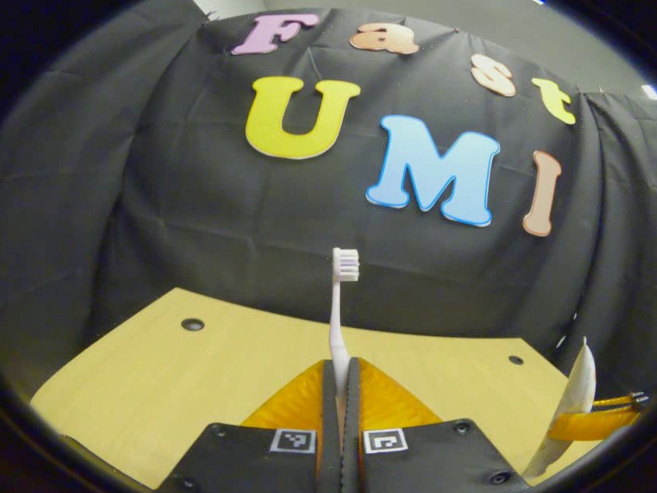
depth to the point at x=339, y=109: 71.5 cm.
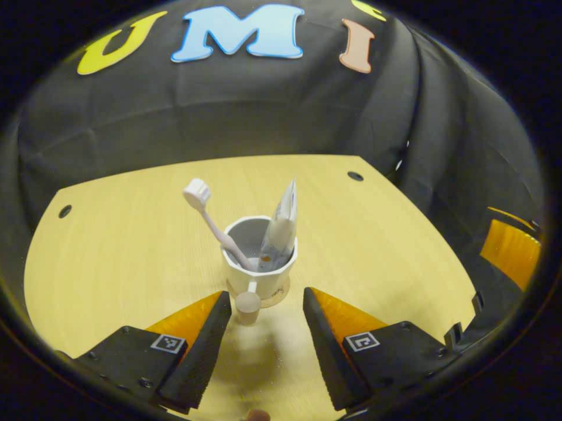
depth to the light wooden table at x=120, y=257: 25.4 cm.
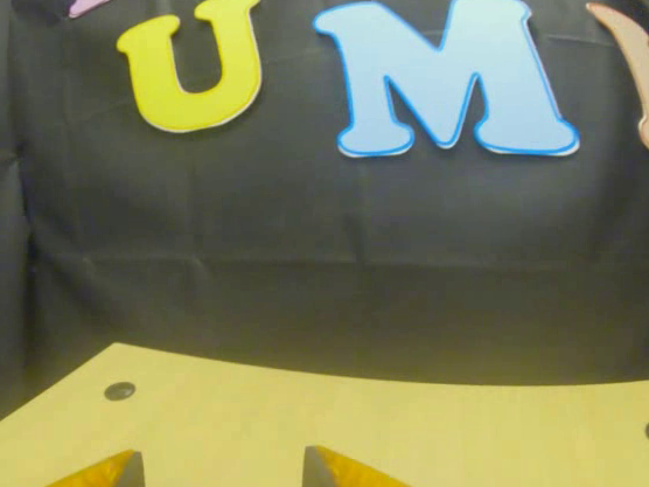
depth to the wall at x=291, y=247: 64.3 cm.
